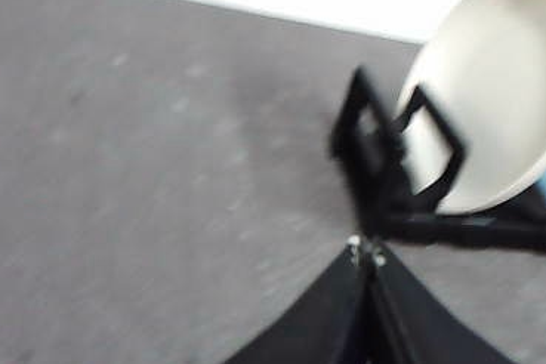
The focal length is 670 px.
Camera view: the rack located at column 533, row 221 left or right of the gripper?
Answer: Right, as far as I can tell.
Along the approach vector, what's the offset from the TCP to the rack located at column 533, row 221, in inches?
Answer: 13.7 inches ahead.
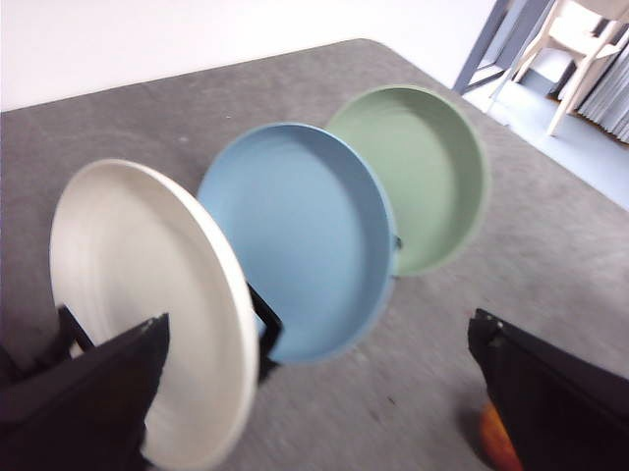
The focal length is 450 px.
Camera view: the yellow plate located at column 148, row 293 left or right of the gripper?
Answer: Left, as far as I can tell.
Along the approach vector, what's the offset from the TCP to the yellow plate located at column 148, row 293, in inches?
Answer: 7.4 inches ahead.
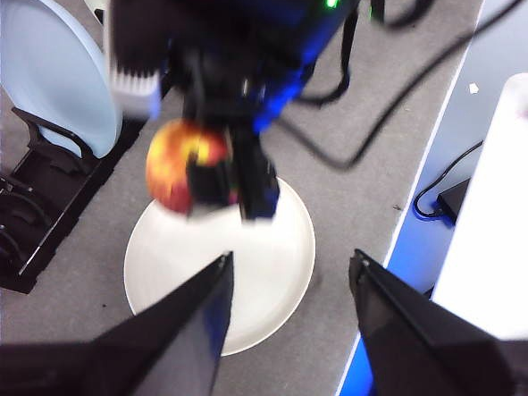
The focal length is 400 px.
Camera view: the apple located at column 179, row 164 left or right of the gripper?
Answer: Left, as far as I can tell.
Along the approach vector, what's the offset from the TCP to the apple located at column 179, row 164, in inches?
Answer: 4.5 inches ahead.
